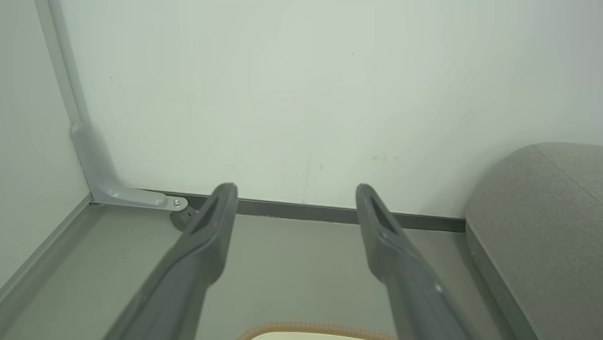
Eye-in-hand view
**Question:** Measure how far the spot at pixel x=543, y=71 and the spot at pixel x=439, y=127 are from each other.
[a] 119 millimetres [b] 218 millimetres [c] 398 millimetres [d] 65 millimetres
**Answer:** b

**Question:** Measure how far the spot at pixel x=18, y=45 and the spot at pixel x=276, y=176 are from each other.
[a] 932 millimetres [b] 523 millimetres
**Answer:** b

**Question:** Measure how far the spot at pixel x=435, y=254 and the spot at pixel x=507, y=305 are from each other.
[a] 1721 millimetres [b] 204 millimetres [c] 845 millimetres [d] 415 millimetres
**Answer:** b

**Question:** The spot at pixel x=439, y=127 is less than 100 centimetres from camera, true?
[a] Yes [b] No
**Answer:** a

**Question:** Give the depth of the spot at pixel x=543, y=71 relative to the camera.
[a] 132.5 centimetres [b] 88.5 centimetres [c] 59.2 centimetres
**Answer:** c

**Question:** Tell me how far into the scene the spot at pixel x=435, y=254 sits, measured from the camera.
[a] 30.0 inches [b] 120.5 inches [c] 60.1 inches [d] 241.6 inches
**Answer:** a

